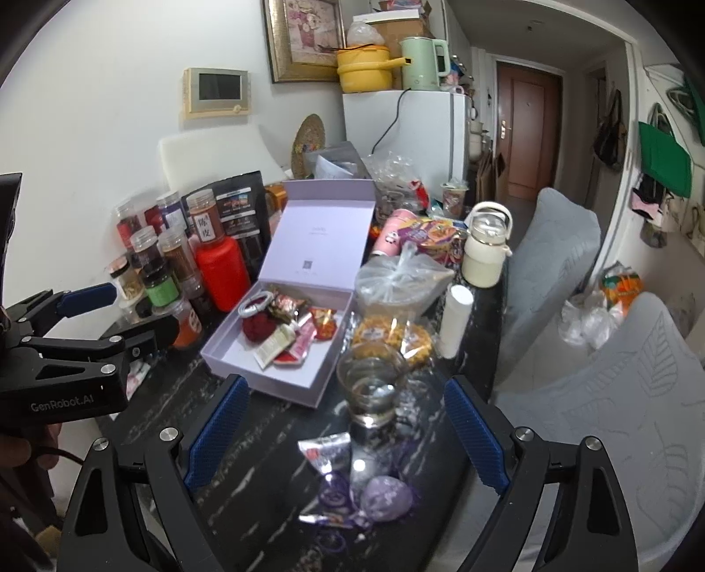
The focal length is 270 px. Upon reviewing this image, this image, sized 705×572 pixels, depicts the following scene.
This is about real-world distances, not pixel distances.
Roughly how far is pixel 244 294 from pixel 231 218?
0.182m

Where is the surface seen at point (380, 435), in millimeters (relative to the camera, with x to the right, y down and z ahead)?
(48, 195, 356)

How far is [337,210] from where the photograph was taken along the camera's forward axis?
0.590 meters

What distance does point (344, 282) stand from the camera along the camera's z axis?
0.525 meters

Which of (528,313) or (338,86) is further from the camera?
(338,86)

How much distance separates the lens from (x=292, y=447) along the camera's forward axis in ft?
1.143

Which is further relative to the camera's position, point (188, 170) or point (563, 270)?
point (188, 170)

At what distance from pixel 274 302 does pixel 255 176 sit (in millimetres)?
287

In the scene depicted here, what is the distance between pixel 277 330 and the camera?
0.495 meters

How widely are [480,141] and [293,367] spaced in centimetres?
172.5

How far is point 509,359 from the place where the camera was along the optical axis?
2.115 feet

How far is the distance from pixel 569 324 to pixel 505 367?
113.3cm

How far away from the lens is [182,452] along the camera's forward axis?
0.203 ft

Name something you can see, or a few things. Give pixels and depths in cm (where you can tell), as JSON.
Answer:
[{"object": "glass cup", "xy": [372, 387]}, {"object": "lilac soft pouch", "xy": [385, 500], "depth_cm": 24.7}, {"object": "silver-red sachet", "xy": [324, 449], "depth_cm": 30.9}]

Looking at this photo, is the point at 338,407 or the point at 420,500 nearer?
the point at 420,500

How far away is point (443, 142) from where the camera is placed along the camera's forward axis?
2.844ft

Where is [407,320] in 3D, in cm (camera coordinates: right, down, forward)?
(10.1, 3.4, 44.8)

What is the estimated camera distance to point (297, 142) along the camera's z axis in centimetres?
68.3
